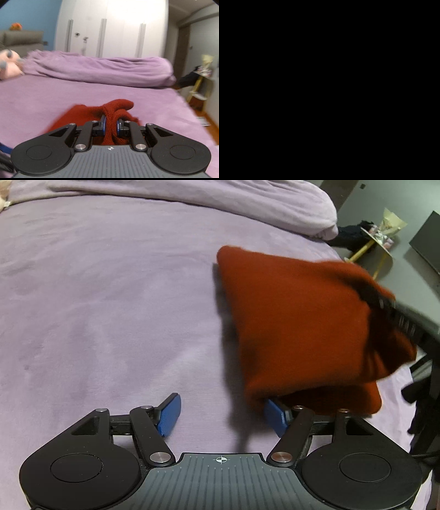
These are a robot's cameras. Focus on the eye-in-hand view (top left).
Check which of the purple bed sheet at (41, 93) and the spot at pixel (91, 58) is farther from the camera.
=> The spot at pixel (91, 58), by depth.
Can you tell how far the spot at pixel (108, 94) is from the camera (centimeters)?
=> That's 53.6 cm.
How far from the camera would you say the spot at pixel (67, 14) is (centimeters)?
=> About 161.9 cm from the camera.
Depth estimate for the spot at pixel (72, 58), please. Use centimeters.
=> Roughly 85.2 cm.
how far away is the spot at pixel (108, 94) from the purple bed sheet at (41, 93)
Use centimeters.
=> About 37.0 cm, straight-line.
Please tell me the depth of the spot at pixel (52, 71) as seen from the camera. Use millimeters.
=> I'd say 694 mm.
